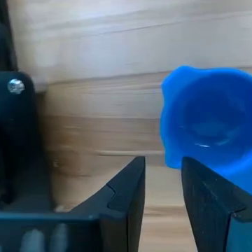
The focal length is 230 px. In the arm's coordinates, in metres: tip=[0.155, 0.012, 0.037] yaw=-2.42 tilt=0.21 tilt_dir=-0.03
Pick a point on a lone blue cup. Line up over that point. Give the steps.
Lone blue cup: pixel (221, 133)
Spot straight below the gripper: (169, 153)
Gap right in the picture ≈ 0.032 m
Gap up in the picture ≈ 0.008 m
Picture right, in the arm's axes = (cos(yaw), sin(yaw)) = (cos(-2.42), sin(-2.42)) = (-0.751, -0.661)
Picture up, in the arm's axes = (-sin(yaw), cos(yaw)) = (0.661, -0.751)
Move = gap right × picture right + gap up × picture up = 0.032 × (-0.751, -0.661) + 0.008 × (0.661, -0.751) = (-0.019, -0.027) m
Target = tip + move = (0.155, 0.012) + (-0.019, -0.027) = (0.136, -0.015) m
Distance to move = √((-0.019)² + (-0.027)²) = 0.033 m
Lined up already (within 0.02 m)? 0.033 ≥ 0.02, so no
